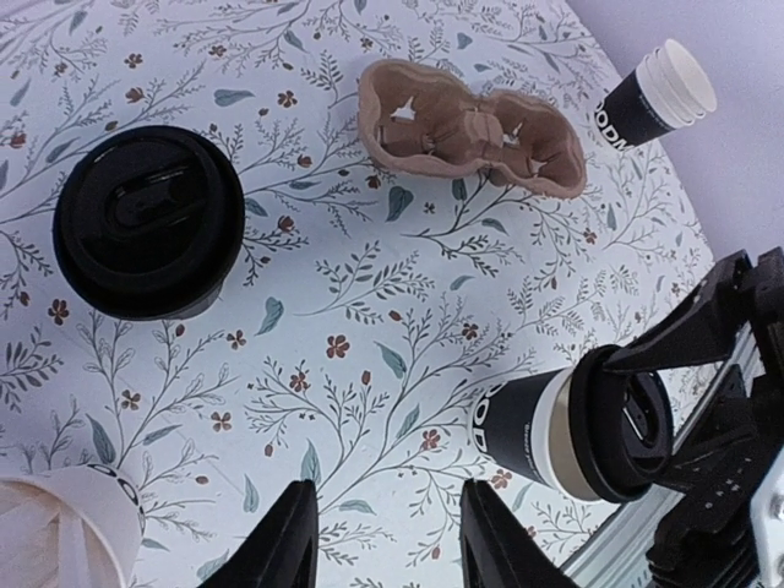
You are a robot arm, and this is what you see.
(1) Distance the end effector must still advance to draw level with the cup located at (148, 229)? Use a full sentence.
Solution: The approach-axis offset between the TCP and the cup located at (148, 229) is 3.1 in.
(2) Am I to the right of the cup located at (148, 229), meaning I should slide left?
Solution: yes
